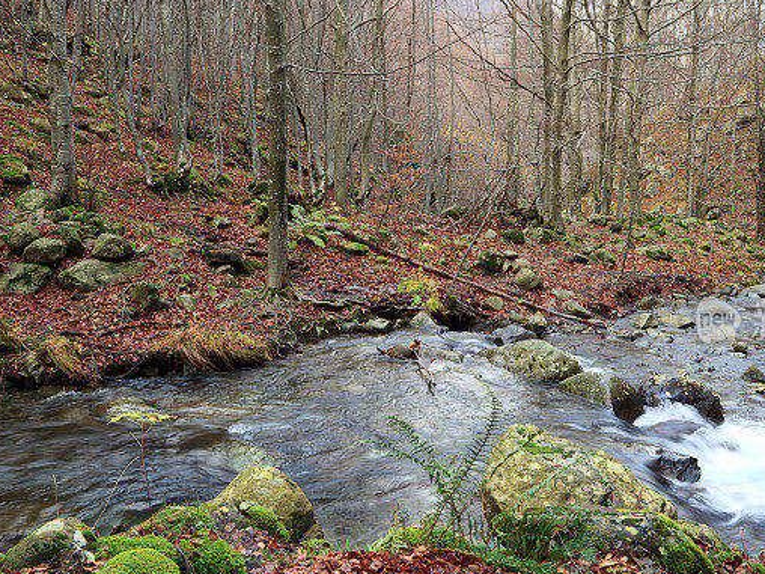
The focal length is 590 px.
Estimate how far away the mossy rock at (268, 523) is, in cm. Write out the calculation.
Opposite edges: (241, 510), (289, 533)
Real size ≈ 40.6 cm
Apparent size = √((289 - 241)² + (533 - 510)²) = 53 px
Distance = focal length × real size / apparent size = 590 × 40.6 / 53 = 452.0 cm
